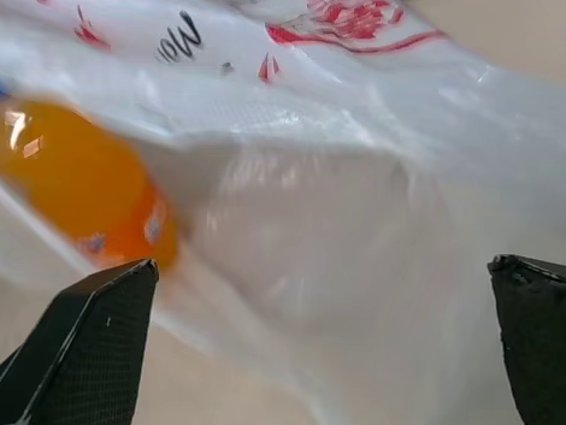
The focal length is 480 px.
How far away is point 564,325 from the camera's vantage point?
7.4 centimetres

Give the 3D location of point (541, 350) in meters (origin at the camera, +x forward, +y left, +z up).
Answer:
(0.080, -0.044, -0.024)

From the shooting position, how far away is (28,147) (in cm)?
16.7

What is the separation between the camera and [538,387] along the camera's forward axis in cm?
8.0

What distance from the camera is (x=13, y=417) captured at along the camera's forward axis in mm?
53

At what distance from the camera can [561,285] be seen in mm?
76

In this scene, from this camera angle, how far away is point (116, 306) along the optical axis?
0.257ft

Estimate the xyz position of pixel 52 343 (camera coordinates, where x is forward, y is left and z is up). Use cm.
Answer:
(6.3, 3.1, -1.8)

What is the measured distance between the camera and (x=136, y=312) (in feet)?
0.291

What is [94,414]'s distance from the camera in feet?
0.220

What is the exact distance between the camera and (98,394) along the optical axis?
0.069m

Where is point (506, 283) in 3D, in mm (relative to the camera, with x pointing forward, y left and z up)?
(94, -45, -14)
